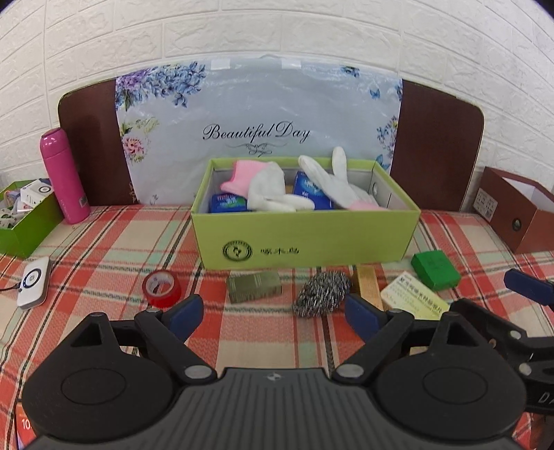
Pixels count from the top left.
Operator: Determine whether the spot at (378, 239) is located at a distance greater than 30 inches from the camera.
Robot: No
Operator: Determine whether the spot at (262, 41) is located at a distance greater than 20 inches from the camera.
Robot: No
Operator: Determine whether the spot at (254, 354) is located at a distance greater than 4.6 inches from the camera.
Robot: Yes
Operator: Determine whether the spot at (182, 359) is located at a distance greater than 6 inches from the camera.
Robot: No
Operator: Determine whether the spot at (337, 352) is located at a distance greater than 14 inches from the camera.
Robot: No
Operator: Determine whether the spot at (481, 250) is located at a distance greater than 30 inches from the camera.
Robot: No
